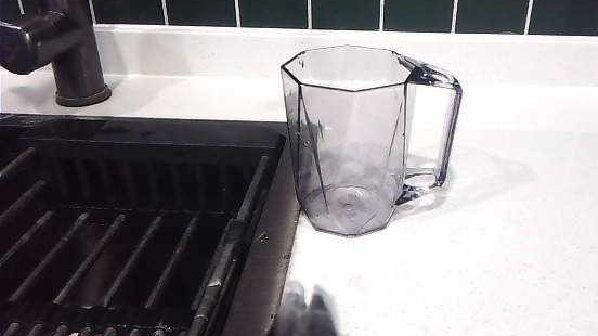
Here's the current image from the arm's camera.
left or right of the jaws: the dark slatted rack seen at (96, 256)
Left.

Say how far the tool tip is from the mug seen at (351, 140). A rough figure will do. Say it as you would aloud.
Eighteen centimetres.

For this image, determine the depth of the dark slatted rack seen at (96, 256). A rough figure will do. Say it as you would aloud.
Thirty-eight centimetres.

